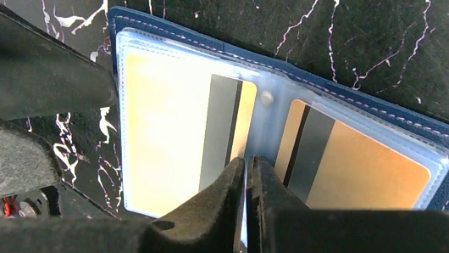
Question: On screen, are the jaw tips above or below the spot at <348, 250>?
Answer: above

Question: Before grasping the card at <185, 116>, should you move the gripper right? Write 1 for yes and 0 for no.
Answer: 0

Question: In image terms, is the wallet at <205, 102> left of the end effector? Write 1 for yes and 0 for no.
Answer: 1

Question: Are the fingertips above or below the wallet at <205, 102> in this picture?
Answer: below

